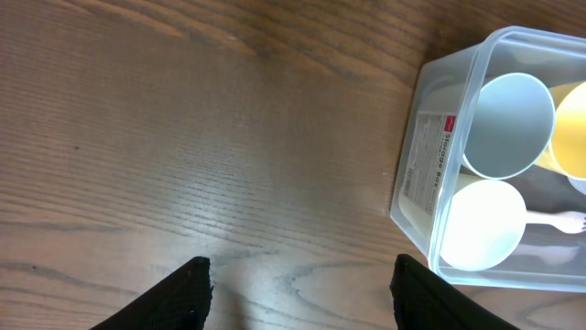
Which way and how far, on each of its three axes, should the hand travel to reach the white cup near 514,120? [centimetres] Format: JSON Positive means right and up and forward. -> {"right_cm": 17.5, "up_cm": 0.1, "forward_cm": 15.7}
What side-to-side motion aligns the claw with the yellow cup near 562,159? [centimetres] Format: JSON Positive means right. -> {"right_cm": 20.8}
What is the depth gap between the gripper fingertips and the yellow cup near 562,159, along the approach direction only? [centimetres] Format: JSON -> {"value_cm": 13.7}
